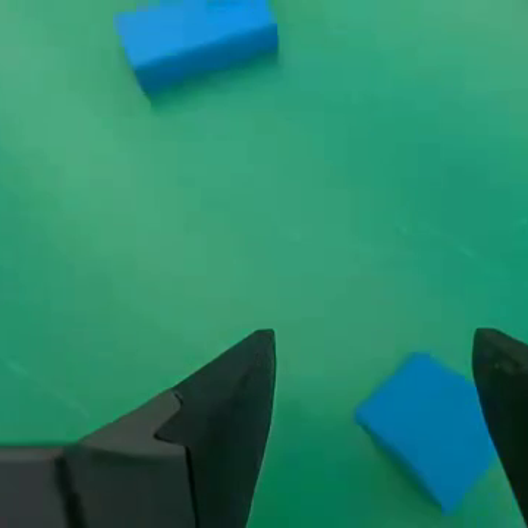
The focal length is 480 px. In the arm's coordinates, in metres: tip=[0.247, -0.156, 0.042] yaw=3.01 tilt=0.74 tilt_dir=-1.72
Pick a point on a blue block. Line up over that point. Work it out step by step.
Blue block: pixel (430, 430)
Where the gripper would land: (356, 380)
Gap right in the picture ≈ 0.021 m
Gap up in the picture ≈ -0.016 m
Picture right, in the arm's axes = (cos(yaw), sin(yaw)) = (cos(3.01), sin(3.01)) = (-0.991, 0.131)
Picture up, in the arm's axes = (-sin(yaw), cos(yaw)) = (-0.131, -0.991)
Move = gap right × picture right + gap up × picture up = 0.021 × (-0.991, 0.131) + (-0.016) × (-0.131, -0.991) = (-0.019, 0.019) m
Target = tip + move = (0.247, -0.156) + (-0.019, 0.019) = (0.228, -0.137) m
Length of the move = √((-0.019)² + 0.019²) = 0.027 m
Lined up before the move (within 0.02 m)? 0.027 ≥ 0.02, so no
